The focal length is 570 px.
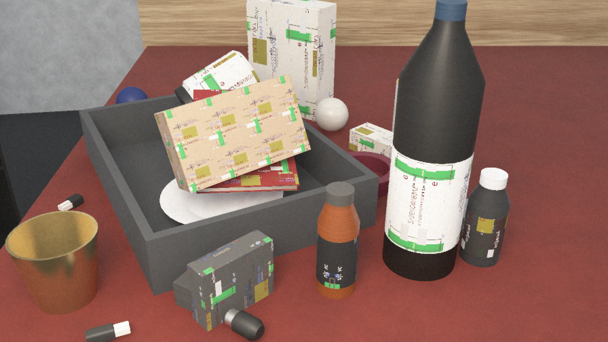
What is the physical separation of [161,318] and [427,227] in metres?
0.304

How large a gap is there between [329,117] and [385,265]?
0.368 m

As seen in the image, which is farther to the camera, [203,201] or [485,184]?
[203,201]

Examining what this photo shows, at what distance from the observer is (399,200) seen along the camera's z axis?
63.4cm

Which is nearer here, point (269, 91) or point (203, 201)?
point (269, 91)

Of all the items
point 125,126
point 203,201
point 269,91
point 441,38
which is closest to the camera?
point 441,38

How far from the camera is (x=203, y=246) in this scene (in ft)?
2.109

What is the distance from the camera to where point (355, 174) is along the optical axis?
2.490 ft

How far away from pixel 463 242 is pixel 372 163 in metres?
0.240

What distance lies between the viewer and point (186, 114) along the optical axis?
0.684 meters

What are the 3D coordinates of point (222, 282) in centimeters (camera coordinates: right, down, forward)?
(-8.3, 11.3, 57.9)

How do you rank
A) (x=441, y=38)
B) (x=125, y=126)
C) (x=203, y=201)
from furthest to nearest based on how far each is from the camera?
1. (x=125, y=126)
2. (x=203, y=201)
3. (x=441, y=38)

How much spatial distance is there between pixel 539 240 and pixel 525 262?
0.058 m

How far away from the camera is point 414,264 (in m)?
0.657

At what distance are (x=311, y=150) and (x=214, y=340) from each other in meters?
0.359

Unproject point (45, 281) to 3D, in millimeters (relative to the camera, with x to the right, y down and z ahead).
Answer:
(-262, 112, 579)

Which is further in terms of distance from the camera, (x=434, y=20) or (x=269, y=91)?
(x=269, y=91)

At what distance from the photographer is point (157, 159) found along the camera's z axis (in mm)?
921

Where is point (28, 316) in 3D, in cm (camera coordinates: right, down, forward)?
(-29.4, 15.5, 60.9)

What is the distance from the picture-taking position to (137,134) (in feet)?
3.158

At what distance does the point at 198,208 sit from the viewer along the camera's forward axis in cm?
77.8

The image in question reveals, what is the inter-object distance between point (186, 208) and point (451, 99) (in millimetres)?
392

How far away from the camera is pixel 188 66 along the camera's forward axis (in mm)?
1338
